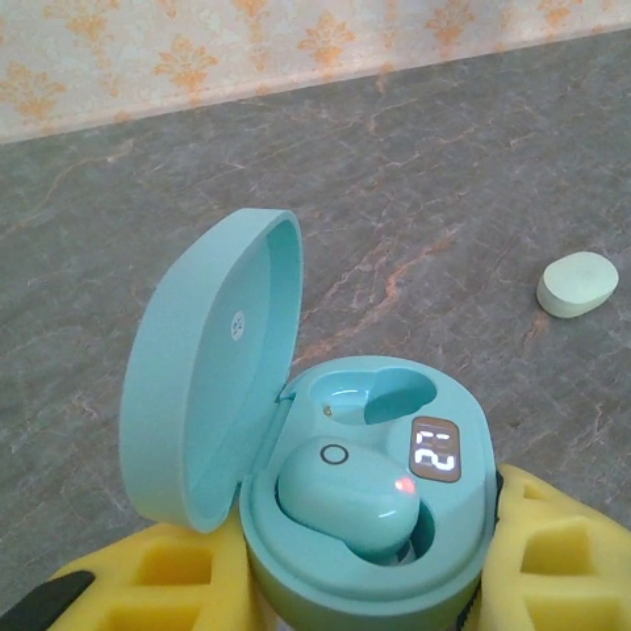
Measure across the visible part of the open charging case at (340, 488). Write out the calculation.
Real size ≈ 5.6 cm
Opposite edges: (153, 298), (459, 609)
Size in the image = √((459 − 153)² + (609 − 298)²) = 436 px
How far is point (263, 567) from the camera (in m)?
0.07
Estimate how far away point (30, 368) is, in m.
0.35
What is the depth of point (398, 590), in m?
0.06
